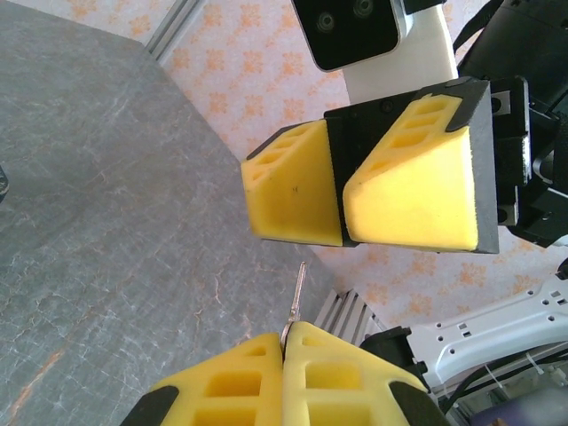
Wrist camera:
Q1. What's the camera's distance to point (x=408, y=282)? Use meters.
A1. 0.739 m.

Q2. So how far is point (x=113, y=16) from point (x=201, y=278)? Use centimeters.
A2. 58.0 cm.

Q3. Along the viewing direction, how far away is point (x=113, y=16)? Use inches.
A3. 27.3 in.

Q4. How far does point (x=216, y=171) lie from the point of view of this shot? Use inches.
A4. 26.5 in.

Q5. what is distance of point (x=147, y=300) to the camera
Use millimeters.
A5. 385 mm.

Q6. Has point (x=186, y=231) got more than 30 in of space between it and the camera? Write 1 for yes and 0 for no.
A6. 0

